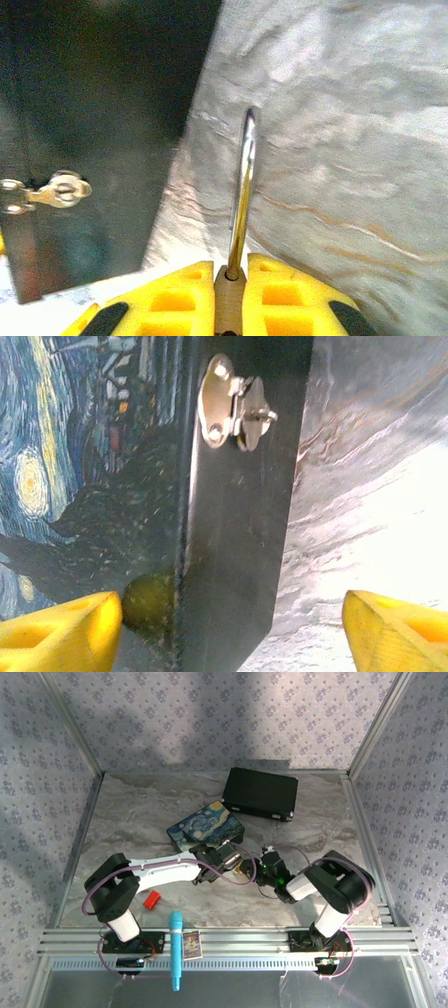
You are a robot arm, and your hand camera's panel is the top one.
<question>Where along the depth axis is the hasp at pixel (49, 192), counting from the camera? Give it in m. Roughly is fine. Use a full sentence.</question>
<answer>The distance from the camera to the hasp at pixel (49, 192) is 0.13 metres.</answer>
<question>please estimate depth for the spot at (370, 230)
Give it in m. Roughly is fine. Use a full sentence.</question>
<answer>The spot at (370, 230) lies at roughly 0.06 metres from the camera.</answer>
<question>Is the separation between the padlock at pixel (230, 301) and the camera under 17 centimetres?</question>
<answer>yes</answer>
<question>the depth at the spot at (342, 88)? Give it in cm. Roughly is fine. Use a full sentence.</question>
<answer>The spot at (342, 88) is at a depth of 7 centimetres.</answer>
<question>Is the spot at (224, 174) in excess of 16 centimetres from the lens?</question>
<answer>no</answer>
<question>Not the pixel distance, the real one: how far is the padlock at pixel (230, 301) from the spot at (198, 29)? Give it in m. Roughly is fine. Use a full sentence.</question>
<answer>distance from the padlock at pixel (230, 301) to the spot at (198, 29) is roughly 0.10 metres</answer>
